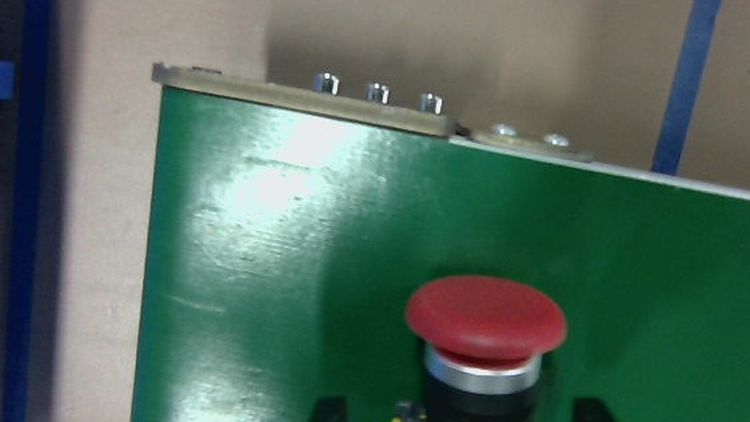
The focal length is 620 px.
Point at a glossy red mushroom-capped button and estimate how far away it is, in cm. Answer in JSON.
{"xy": [474, 317], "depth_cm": 15.3}
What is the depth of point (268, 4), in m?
0.225
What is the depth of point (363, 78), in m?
0.230
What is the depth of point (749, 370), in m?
0.178
